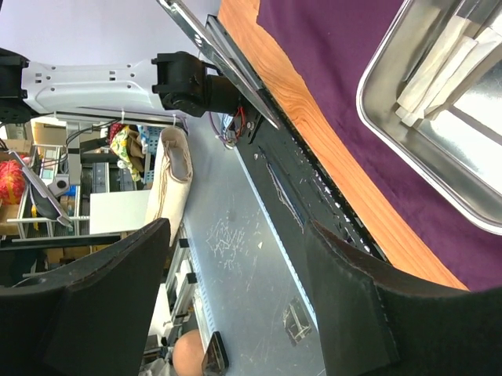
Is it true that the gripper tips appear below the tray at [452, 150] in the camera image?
yes

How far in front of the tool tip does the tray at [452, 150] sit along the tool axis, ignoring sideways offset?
8.3 cm

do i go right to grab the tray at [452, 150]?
yes

